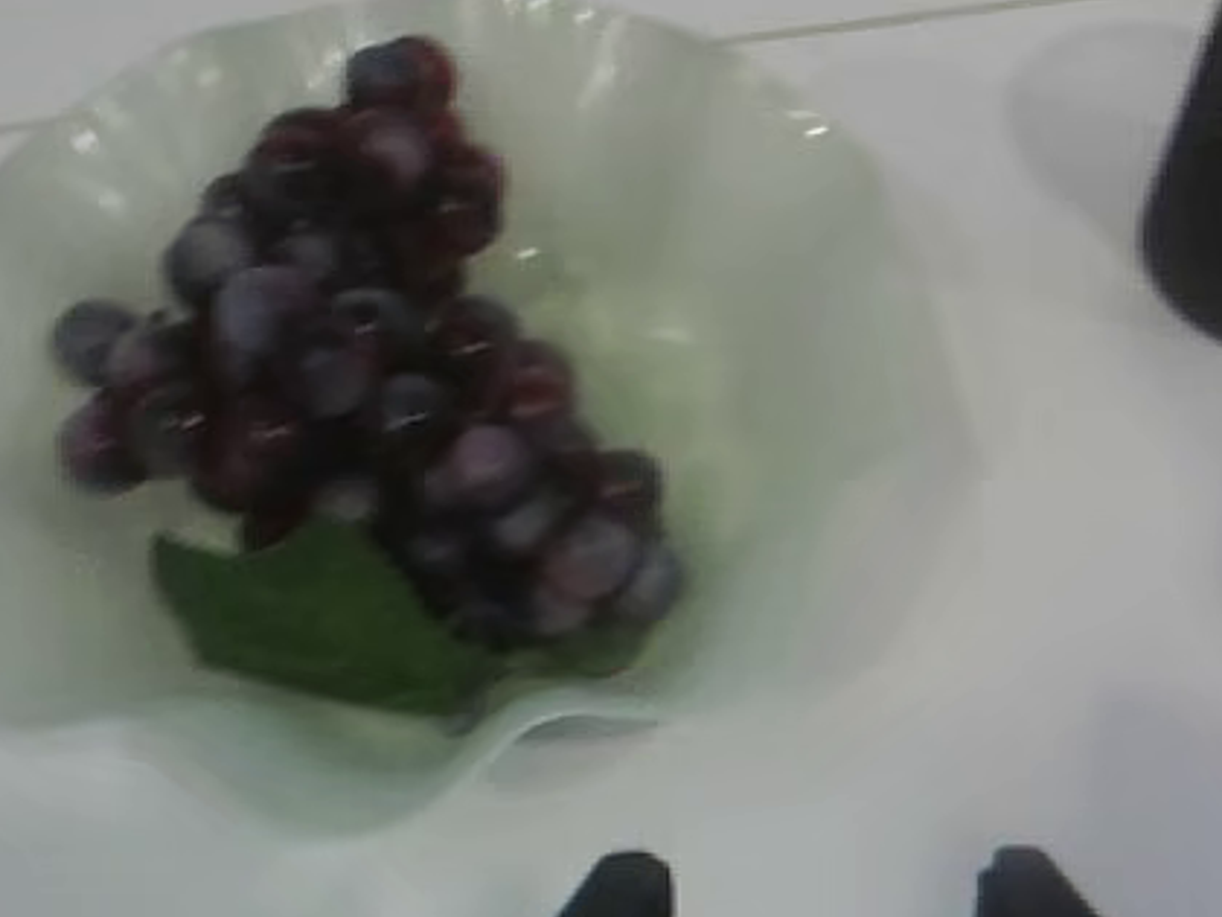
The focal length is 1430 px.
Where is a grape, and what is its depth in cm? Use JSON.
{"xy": [82, 342], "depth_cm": 30.7}
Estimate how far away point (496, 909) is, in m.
0.292
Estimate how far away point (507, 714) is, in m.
0.261
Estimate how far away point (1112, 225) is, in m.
0.403
